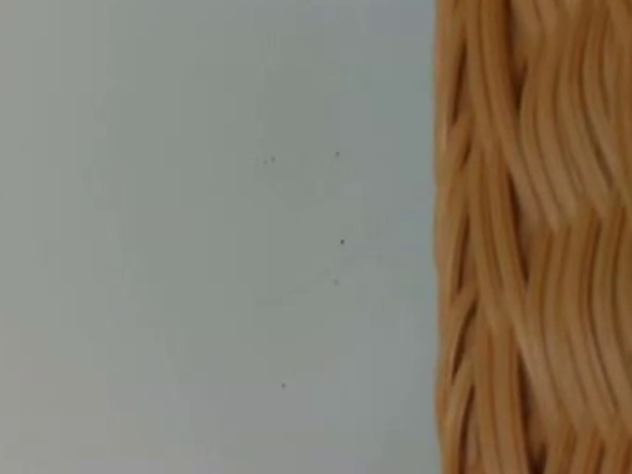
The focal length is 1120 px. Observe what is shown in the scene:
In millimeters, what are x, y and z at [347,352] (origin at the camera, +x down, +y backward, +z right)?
(28, -269, 7)

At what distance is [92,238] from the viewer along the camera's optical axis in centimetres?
24.8

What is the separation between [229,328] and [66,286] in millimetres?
39

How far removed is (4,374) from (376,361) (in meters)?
0.089

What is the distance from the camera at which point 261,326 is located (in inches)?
10.25

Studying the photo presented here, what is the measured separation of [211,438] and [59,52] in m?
0.094

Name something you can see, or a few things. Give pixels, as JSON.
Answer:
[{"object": "woven basket wall", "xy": [609, 167]}]

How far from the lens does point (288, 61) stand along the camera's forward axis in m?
0.266

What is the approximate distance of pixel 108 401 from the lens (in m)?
0.246

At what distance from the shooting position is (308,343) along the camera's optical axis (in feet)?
0.869

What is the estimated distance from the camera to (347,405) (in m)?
0.268

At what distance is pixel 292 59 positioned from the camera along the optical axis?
0.875 feet

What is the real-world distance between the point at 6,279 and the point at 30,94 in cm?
4.2

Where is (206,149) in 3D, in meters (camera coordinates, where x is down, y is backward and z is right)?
(-0.020, -0.258, -0.025)

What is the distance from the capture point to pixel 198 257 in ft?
0.841
